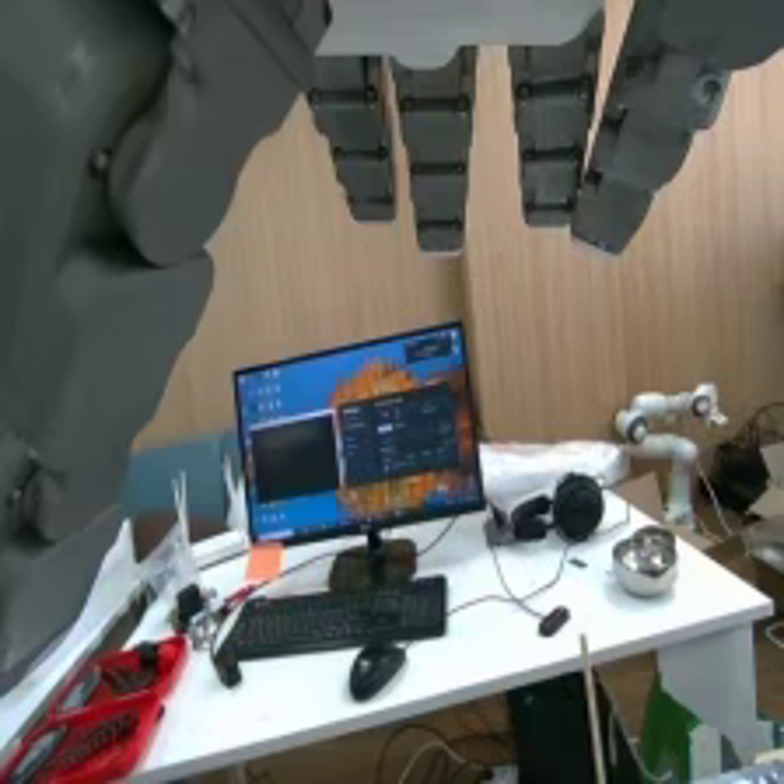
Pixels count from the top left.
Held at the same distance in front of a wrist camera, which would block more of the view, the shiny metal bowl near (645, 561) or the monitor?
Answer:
The monitor
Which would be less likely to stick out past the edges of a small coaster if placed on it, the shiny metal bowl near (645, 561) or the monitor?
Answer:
The shiny metal bowl
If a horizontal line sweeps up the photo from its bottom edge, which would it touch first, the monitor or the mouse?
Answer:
The mouse
